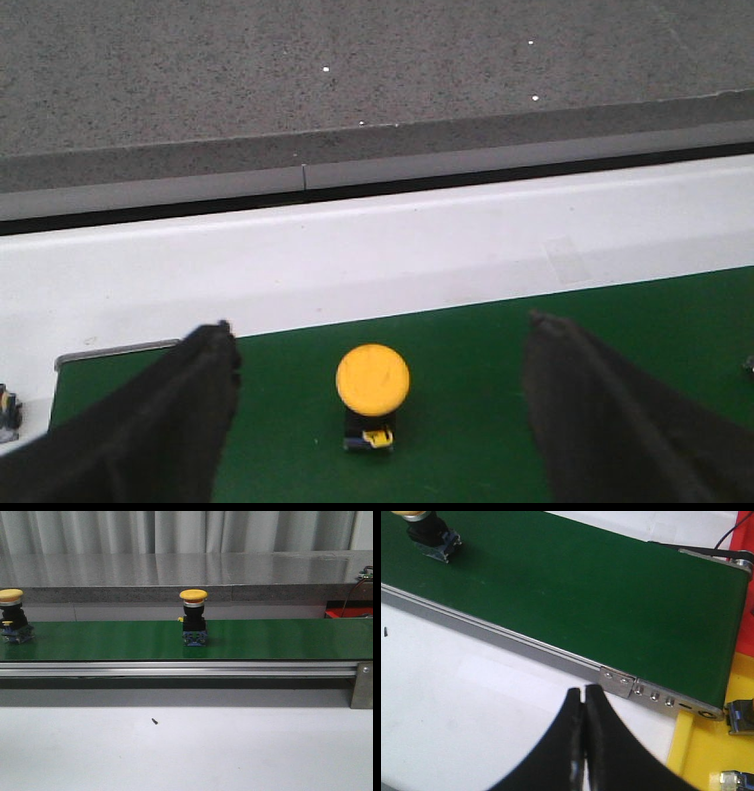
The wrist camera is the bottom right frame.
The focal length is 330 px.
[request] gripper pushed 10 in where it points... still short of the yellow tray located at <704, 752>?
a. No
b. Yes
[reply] a. No
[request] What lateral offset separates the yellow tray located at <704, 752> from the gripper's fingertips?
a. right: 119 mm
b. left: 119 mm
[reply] a. right: 119 mm
